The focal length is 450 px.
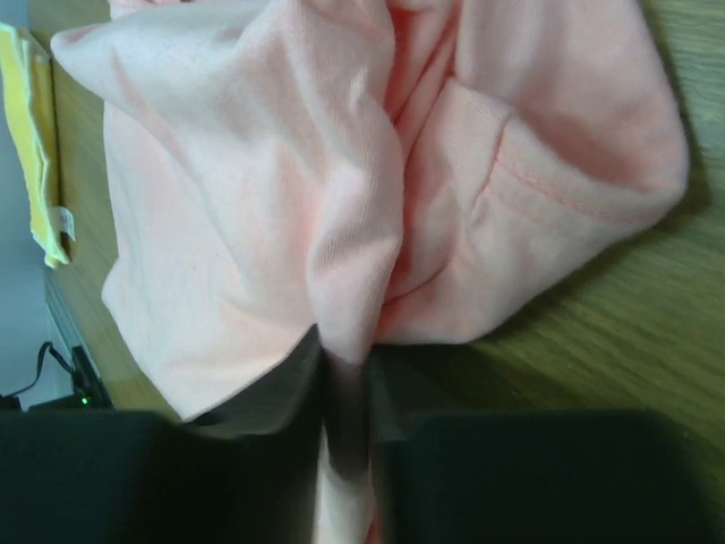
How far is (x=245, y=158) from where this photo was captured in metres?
0.14

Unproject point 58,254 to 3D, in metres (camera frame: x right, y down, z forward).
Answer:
(-0.364, -0.024, 0.521)

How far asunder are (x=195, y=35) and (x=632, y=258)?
12.6 centimetres

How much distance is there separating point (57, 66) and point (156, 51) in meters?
0.40

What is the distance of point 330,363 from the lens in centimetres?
11.5

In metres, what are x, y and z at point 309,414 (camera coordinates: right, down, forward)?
(-0.013, 0.032, 0.101)

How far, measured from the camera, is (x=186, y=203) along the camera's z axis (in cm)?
18.2

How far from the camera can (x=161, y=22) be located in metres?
0.14

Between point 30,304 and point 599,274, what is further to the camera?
point 30,304

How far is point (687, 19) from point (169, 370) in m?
0.22

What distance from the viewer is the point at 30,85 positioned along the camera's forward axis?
0.44 m

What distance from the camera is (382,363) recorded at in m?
0.11

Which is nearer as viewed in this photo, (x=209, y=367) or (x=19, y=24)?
(x=209, y=367)

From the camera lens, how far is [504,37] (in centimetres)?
8.9

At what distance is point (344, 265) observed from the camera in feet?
0.34

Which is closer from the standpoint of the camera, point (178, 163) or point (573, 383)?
point (573, 383)

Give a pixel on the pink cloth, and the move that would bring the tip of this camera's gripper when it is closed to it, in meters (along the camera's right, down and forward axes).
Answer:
(283, 204), offset (-0.017, -0.039, -0.023)

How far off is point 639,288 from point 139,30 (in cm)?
16.4
